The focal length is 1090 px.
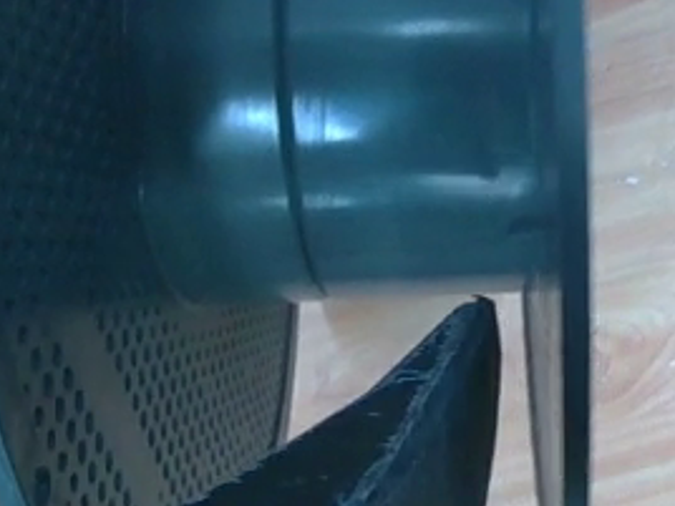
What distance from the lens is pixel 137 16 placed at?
15.7 centimetres

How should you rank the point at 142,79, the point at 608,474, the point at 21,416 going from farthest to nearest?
the point at 608,474 → the point at 142,79 → the point at 21,416

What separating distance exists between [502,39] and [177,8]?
0.04m

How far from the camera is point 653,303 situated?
309mm

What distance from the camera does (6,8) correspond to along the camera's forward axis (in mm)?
130

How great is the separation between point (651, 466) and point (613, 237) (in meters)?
0.07

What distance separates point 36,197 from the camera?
13.7cm

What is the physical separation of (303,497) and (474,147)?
0.08m

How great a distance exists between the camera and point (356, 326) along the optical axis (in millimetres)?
322

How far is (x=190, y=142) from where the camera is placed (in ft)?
0.52

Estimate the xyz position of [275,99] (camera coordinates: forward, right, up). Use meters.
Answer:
(0.156, -0.008, 0.021)

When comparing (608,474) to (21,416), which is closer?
(21,416)

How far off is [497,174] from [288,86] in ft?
0.10

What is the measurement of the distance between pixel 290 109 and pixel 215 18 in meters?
0.02

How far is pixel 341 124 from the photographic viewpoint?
0.16 meters

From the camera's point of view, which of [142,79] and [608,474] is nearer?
[142,79]

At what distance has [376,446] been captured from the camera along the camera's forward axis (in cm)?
9.8

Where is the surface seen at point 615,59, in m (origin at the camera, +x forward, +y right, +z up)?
(0.297, 0.077, 0.055)

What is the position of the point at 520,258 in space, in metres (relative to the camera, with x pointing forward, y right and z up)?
(0.164, 0.028, -0.001)

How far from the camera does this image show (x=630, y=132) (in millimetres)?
300

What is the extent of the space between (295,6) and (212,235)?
0.04m

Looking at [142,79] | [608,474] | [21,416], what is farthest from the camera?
[608,474]
